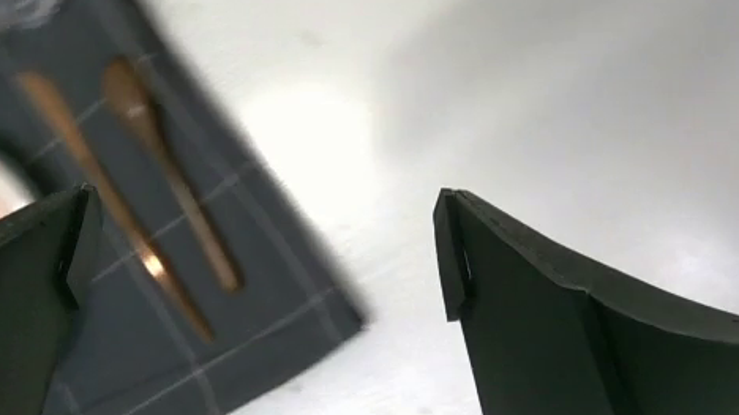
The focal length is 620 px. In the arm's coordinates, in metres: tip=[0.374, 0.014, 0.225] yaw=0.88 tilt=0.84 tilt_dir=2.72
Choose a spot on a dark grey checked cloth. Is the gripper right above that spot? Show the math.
Dark grey checked cloth: pixel (139, 382)
Where the gripper would land: (387, 132)
Gap right in the picture ≈ -0.157 m
Gap up in the picture ≈ -0.168 m
Picture right, in the arm's axes = (cos(yaw), sin(yaw)) = (cos(0.88), sin(0.88)) = (0.637, 0.771)
Picture up, in the arm's axes = (-sin(yaw), cos(yaw)) = (-0.771, 0.637)
Move = gap right * picture right + gap up * picture up = -0.157 * (0.637, 0.771) + (-0.168) * (-0.771, 0.637) = (0.030, -0.228) m
Goal = tip + move = (0.374, 0.014) + (0.030, -0.228) = (0.404, -0.214) m
Length of the move = sqrt(0.030^2 + (-0.228)^2) = 0.230 m
Lined up (within 0.02 m)? 0.230 >= 0.02, so no
